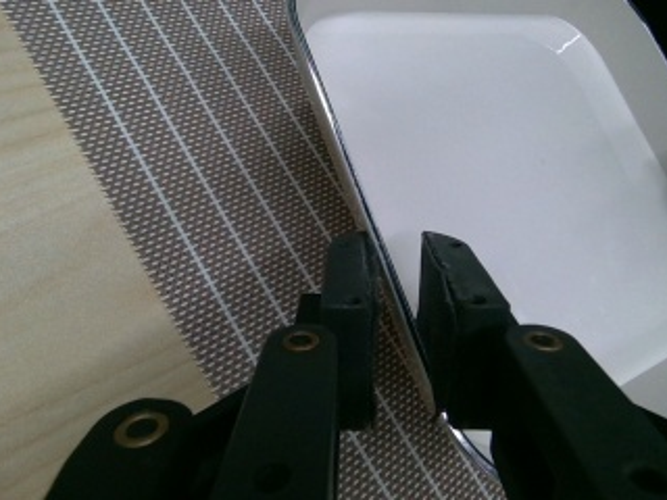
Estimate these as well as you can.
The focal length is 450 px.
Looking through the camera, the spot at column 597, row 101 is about 17.6 centimeters away.
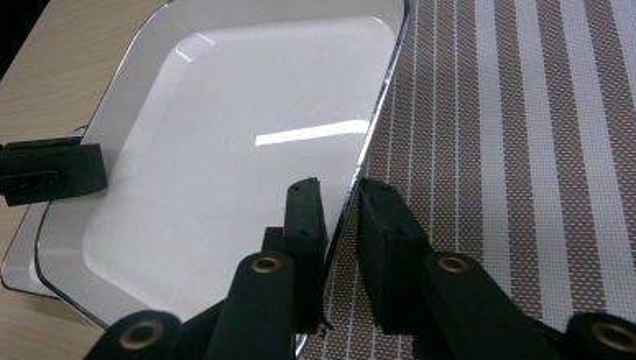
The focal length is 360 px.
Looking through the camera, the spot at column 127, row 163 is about 17.7 centimeters away.
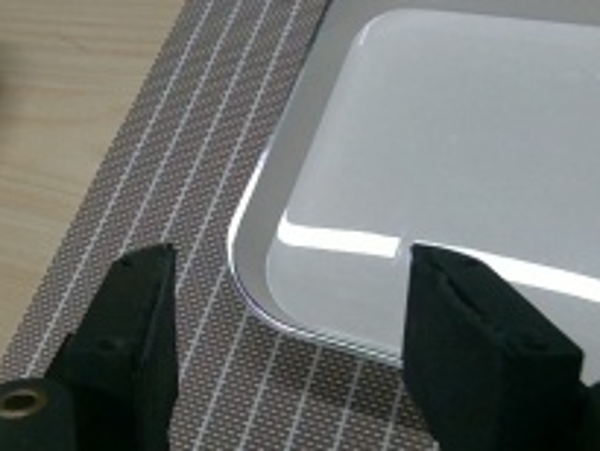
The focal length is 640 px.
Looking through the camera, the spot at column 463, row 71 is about 23.5 centimeters away.
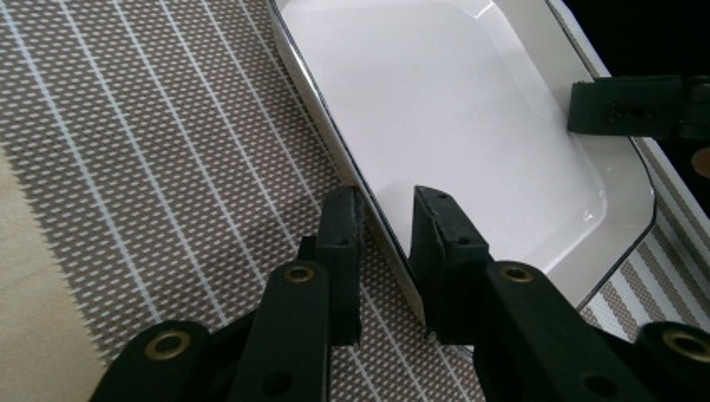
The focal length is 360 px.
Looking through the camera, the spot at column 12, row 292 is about 7.6 centimeters away.
